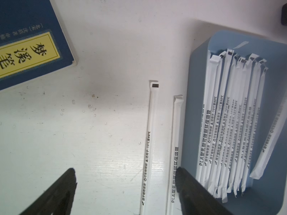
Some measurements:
**Question:** Does the ray from the fingers go within 50 millimetres of the storage box @ x=198, y=78? True or false?
**Answer:** False

**Question:** How far forward must the end effector still travel before its fingertips draw level with the storage box @ x=198, y=78? No need to be exact.
**Answer:** Approximately 112 millimetres.

